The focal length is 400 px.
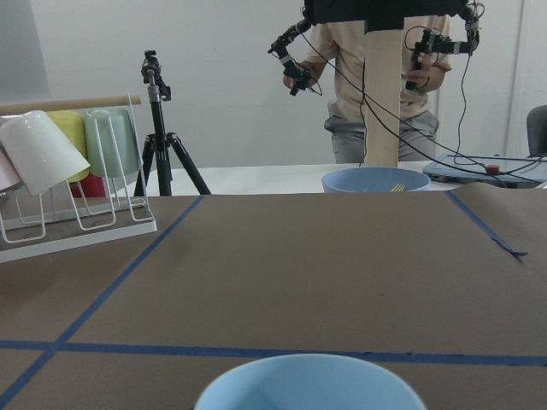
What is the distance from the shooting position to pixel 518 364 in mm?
263

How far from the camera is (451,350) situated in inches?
11.01

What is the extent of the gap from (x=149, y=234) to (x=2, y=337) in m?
0.222

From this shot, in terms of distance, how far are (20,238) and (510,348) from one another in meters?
0.559

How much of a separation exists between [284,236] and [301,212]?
89 mm

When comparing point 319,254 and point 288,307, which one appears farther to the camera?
point 319,254

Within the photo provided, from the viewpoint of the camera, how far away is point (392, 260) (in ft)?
1.362

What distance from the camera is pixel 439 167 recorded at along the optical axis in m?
1.077

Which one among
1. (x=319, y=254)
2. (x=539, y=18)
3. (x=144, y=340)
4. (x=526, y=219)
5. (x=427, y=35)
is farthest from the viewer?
(x=539, y=18)

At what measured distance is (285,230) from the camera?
1.681 ft

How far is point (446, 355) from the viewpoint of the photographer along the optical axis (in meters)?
0.275

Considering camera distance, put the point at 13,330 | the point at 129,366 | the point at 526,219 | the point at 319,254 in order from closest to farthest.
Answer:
the point at 129,366, the point at 13,330, the point at 319,254, the point at 526,219

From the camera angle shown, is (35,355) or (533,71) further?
(533,71)

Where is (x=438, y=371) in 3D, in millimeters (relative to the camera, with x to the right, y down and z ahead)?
(108, 108, 262)

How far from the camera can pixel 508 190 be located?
60.7 cm

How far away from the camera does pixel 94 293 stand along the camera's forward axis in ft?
1.260

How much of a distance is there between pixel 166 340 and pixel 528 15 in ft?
8.909

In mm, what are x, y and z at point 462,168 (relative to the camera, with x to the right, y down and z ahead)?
(500, -102, 1053)

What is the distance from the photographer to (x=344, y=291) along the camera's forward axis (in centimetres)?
36.2

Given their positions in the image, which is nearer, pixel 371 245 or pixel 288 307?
pixel 288 307

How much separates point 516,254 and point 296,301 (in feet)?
0.792

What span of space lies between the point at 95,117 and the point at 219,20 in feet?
6.875

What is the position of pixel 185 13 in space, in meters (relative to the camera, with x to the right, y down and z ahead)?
(-0.520, -1.149, 2.349)
